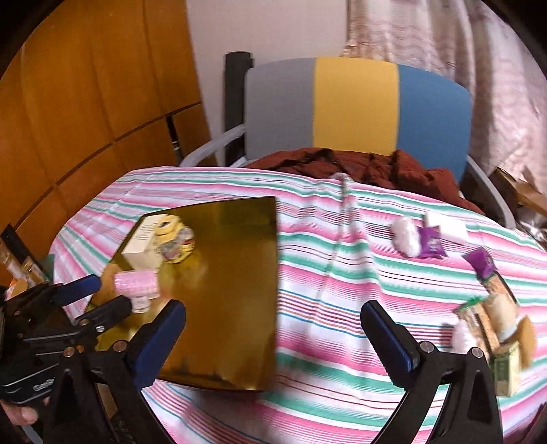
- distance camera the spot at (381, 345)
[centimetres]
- 7.9 centimetres
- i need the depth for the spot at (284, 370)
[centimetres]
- 19.0 centimetres
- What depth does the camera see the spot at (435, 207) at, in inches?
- 13.9 inches
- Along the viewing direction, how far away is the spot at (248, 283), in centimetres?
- 28.1 centimetres
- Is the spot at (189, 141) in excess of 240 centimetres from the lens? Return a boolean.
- false
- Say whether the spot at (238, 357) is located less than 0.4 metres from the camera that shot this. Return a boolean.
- true
